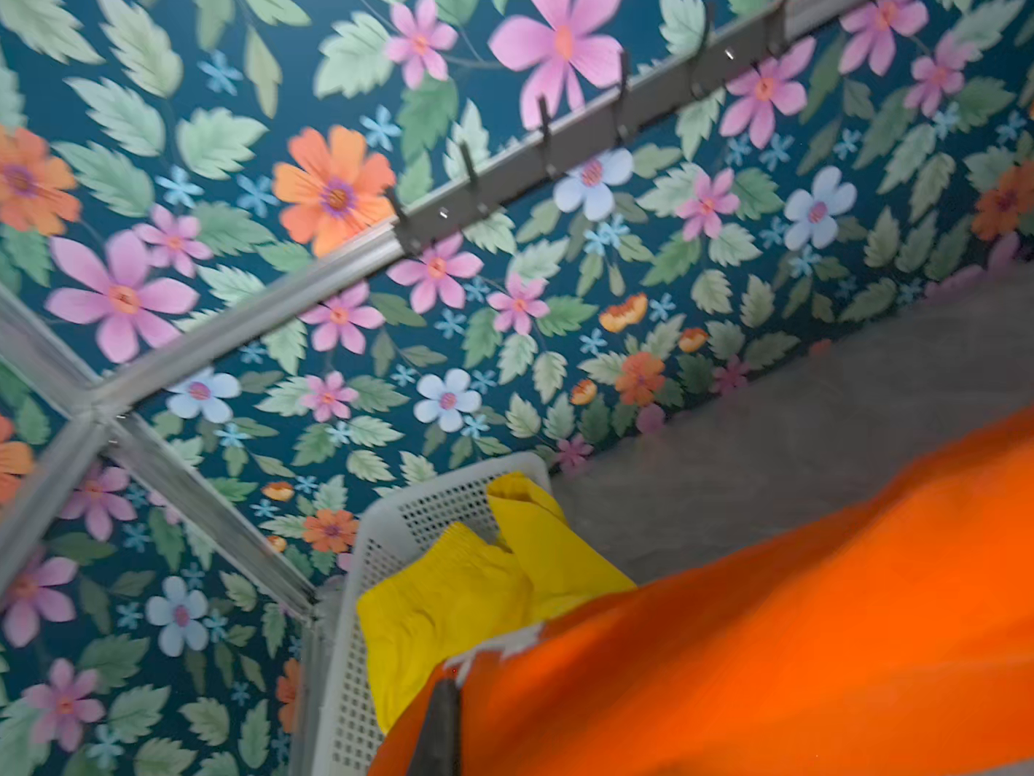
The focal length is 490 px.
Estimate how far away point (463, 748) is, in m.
0.078
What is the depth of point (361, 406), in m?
0.635
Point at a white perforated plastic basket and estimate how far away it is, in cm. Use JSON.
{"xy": [399, 515], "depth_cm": 68.0}
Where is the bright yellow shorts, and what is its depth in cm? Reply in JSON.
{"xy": [452, 598], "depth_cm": 57.0}
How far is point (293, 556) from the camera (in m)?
0.758
